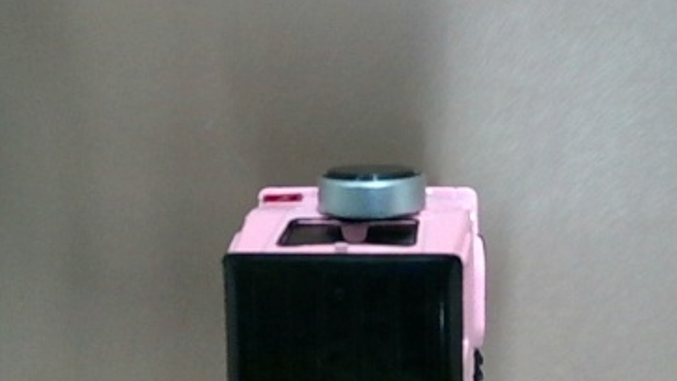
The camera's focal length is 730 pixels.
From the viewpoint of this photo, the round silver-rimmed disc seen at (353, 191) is 5 in away.
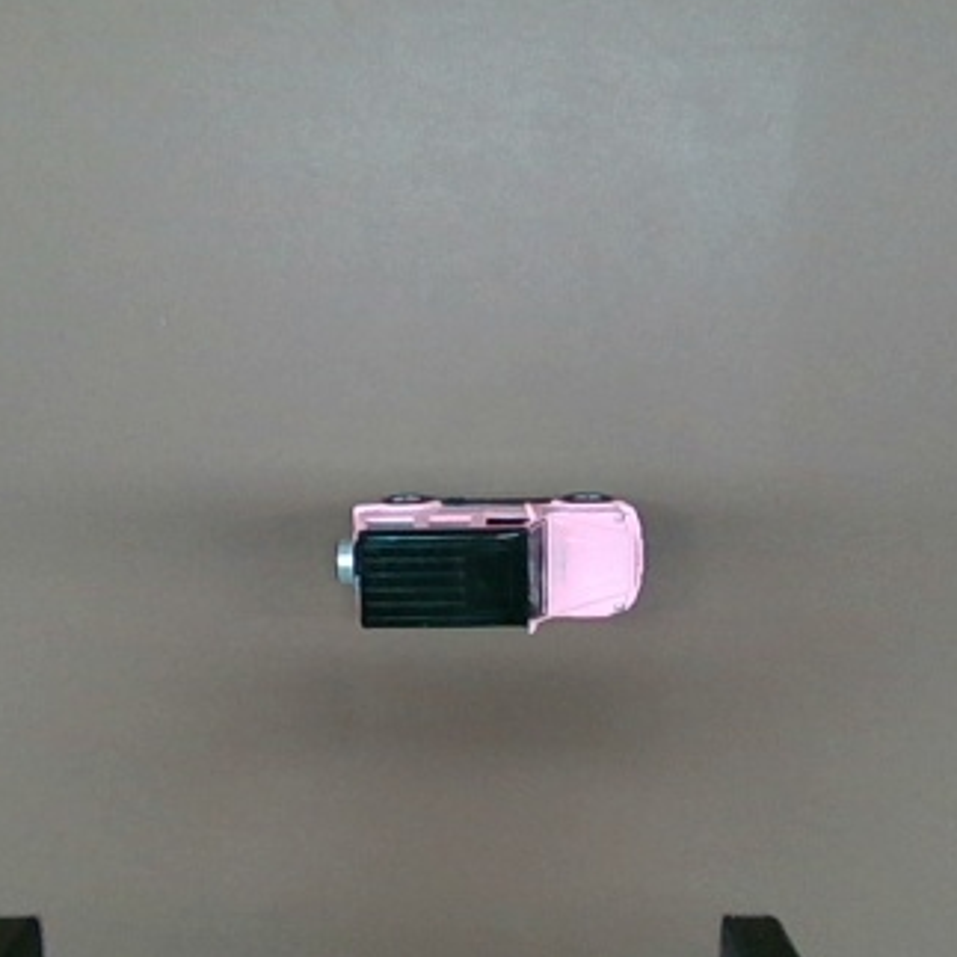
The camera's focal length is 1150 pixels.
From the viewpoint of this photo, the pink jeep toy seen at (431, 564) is 18 in away.
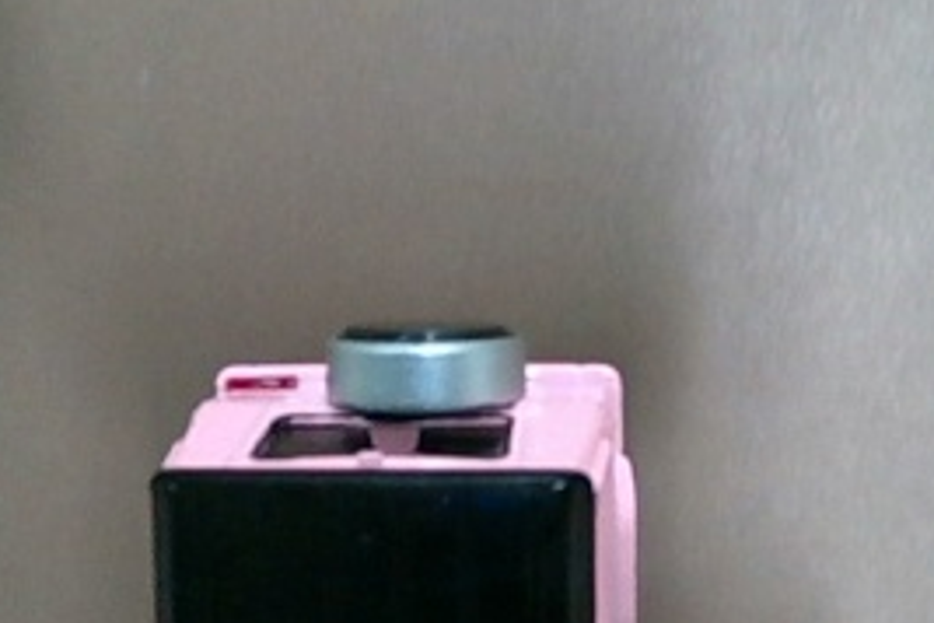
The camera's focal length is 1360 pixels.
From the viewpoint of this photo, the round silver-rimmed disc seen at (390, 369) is 5 in away.
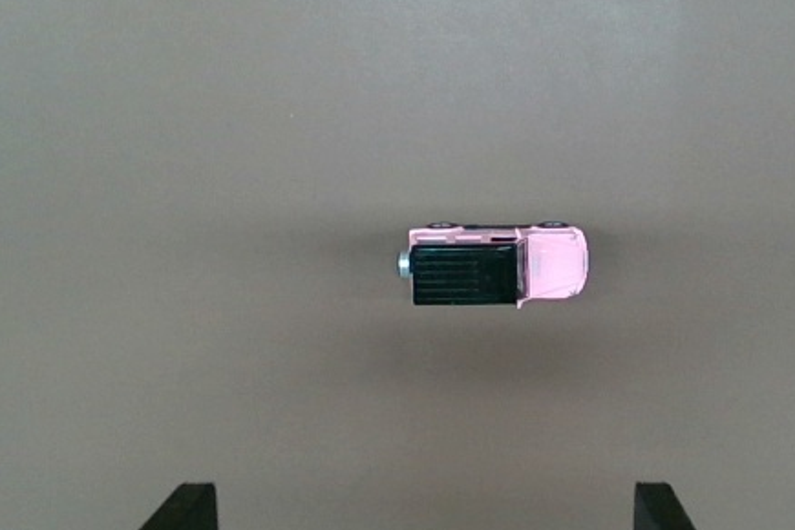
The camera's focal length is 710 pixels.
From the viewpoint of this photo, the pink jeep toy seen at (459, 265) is 18 in away.
